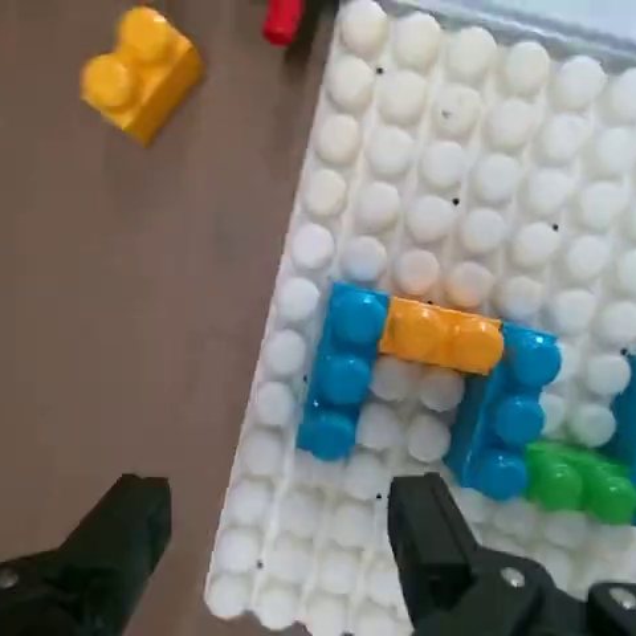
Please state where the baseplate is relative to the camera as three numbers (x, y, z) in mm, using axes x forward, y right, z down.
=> 290, 102, -86
